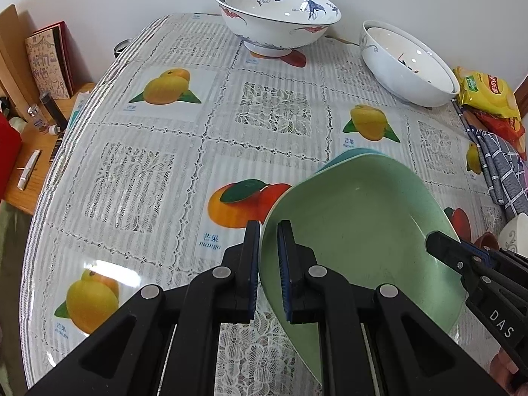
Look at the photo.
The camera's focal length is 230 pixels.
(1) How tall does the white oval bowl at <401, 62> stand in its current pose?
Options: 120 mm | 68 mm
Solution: 68 mm
